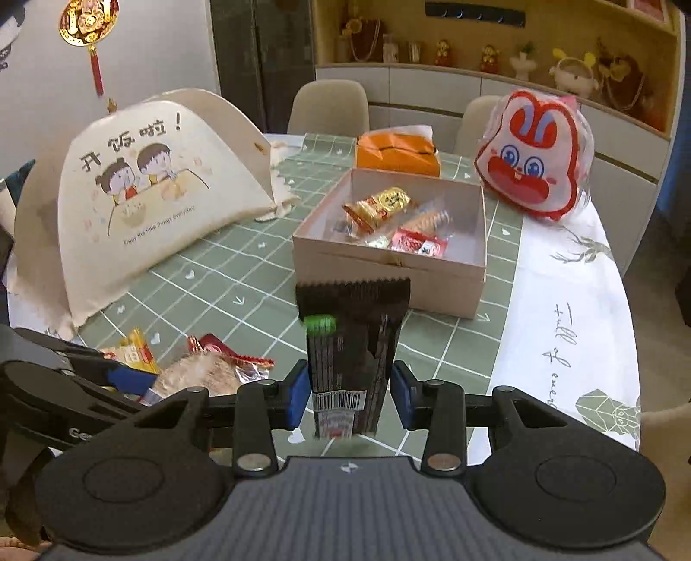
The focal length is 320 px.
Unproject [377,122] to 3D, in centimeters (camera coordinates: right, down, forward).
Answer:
(13.0, -80.0, 136.9)

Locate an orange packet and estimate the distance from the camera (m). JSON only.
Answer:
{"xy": [395, 153], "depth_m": 0.536}

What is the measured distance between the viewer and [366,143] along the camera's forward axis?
21.22 inches

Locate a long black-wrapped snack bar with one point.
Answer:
(352,337)

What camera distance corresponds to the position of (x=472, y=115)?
102.4 centimetres

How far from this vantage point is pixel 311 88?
1291mm

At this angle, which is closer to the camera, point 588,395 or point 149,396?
point 149,396

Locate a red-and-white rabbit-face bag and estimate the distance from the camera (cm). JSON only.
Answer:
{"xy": [534, 160], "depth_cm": 42.5}

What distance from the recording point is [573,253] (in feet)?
1.31

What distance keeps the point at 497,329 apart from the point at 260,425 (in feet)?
0.97

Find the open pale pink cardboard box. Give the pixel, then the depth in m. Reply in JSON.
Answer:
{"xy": [389, 268], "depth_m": 0.313}

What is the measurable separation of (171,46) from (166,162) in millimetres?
1737

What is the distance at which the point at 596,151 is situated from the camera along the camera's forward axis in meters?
0.91

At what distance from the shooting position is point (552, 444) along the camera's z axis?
54 millimetres

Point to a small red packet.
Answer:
[417,246]

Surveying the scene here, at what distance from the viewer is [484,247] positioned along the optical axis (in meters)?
0.30

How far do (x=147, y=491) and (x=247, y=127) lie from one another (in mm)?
815

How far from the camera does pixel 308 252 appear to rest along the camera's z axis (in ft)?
1.09

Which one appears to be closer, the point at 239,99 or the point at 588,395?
the point at 588,395

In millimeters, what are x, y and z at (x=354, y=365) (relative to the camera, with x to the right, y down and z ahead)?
(2, 28, 122)

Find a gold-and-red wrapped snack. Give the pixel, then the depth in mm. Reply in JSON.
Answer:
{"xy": [380, 205], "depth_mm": 394}

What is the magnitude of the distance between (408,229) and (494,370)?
0.637 feet

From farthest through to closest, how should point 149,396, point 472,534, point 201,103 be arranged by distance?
point 201,103 > point 149,396 > point 472,534
